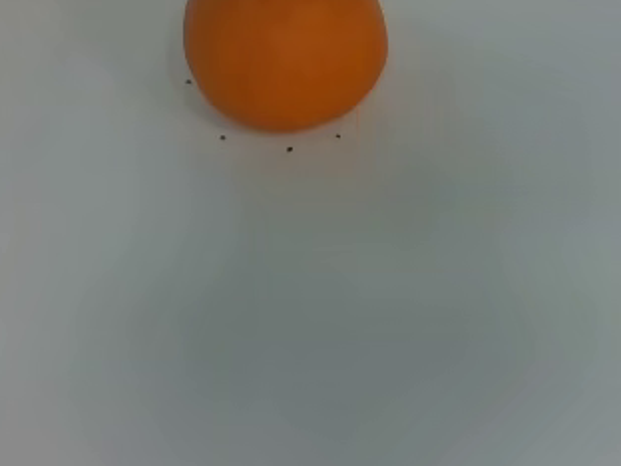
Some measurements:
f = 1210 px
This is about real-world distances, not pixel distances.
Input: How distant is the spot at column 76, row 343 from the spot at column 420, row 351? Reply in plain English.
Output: The spot at column 420, row 351 and the spot at column 76, row 343 sit about 120 millimetres from each other.
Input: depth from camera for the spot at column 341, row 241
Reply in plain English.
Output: The camera sees the spot at column 341, row 241 at a depth of 453 millimetres.
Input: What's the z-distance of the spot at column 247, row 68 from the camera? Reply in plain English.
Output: From where the picture was taken, the spot at column 247, row 68 is about 459 millimetres away.
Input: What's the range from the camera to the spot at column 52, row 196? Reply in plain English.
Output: From where the picture was taken, the spot at column 52, row 196 is about 472 millimetres away.
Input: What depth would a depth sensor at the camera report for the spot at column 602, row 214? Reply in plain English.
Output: The spot at column 602, row 214 sits 460 millimetres from the camera.
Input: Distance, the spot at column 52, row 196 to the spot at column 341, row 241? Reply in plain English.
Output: The vector from the spot at column 52, row 196 to the spot at column 341, row 241 has a length of 113 millimetres.
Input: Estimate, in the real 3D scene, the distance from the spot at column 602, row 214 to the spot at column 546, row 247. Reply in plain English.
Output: As the crow flies, the spot at column 602, row 214 to the spot at column 546, row 247 is 29 millimetres.
